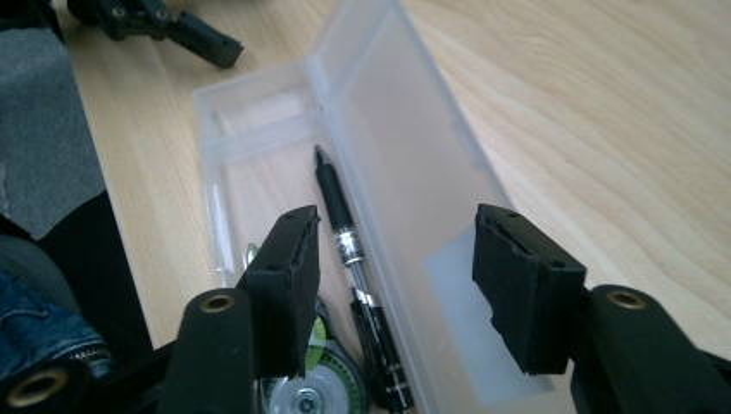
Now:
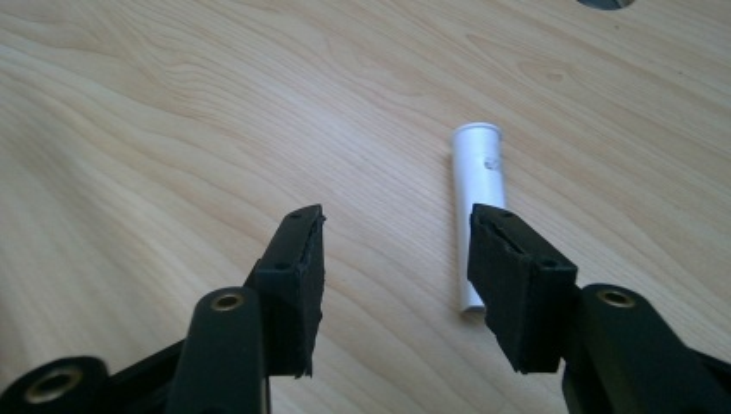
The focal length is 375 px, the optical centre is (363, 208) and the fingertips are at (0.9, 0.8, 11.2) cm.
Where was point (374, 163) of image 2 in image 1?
out of view
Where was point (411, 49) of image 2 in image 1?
out of view
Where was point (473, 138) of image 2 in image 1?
out of view
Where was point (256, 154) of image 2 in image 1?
[619, 144]
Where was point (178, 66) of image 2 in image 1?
[532, 38]
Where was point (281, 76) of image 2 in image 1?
[645, 71]
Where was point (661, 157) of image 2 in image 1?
out of view
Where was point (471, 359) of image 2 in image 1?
out of view
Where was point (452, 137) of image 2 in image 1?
out of view
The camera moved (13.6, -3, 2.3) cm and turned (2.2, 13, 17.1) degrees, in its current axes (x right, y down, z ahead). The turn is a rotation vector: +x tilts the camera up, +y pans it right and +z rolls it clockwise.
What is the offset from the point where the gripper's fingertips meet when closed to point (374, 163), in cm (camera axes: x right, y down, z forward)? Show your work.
Same point in image 1: out of view, so can't triangulate
Depth ≈ 20.4 cm
Right of the camera = (x - centre x) × depth / focal length = (374 - 363) × 20.4 / 375 = 0.6 cm
Down from the camera = (y - centre y) × depth / focal length = (163 - 208) × 20.4 / 375 = -2.4 cm
Offset = (right, down, depth) - fingertips = (0.6, -2.4, 20.4) - (0.9, 0.8, 11.2) = (-0.3, -3.2, 9.2) cm
Between the fingers? no
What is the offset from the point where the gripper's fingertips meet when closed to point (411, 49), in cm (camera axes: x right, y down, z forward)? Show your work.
Same point in image 1: out of view, so can't triangulate
Depth ≈ 24.1 cm
Right of the camera = (x - centre x) × depth / focal length = (411 - 363) × 24.1 / 375 = 3.1 cm
Down from the camera = (y - centre y) × depth / focal length = (49 - 208) × 24.1 / 375 = -10.2 cm
Offset = (right, down, depth) - fingertips = (3.1, -10.2, 24.1) - (0.9, 0.8, 11.2) = (2.2, -11.0, 12.9) cm
Between the fingers? no
